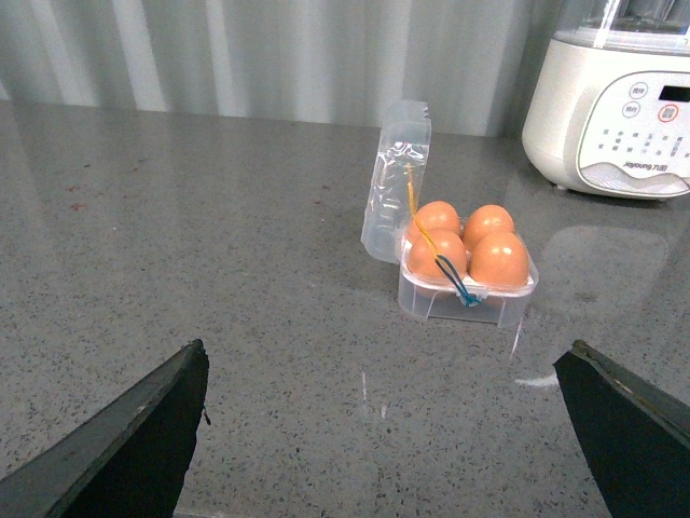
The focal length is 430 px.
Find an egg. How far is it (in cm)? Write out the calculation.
Position in the image: (499, 263)
Edge pixels: (472, 257), (528, 260)
Apparent size = √((528 − 472)² + (260 − 257)²) = 56 px
Actual size ≈ 3.8 cm
Depth = focal length × actual size ÷ apparent size = 430 × 3.8 ÷ 56 = 29.2 cm
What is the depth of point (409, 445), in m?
0.23
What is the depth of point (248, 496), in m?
0.20
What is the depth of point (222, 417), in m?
0.24
